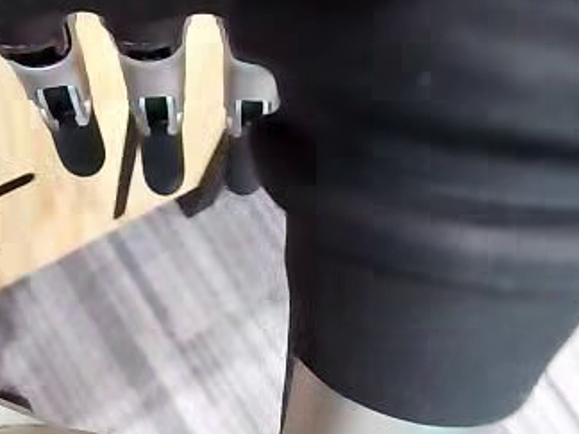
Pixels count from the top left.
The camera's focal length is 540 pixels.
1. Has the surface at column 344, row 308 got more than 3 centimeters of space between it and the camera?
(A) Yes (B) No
(A) Yes
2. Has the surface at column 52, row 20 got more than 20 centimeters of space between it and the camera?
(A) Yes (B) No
(B) No
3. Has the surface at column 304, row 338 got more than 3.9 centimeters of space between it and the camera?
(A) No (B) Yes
(B) Yes
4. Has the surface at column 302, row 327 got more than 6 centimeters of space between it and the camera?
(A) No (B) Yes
(B) Yes
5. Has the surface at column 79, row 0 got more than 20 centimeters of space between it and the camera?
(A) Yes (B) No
(B) No
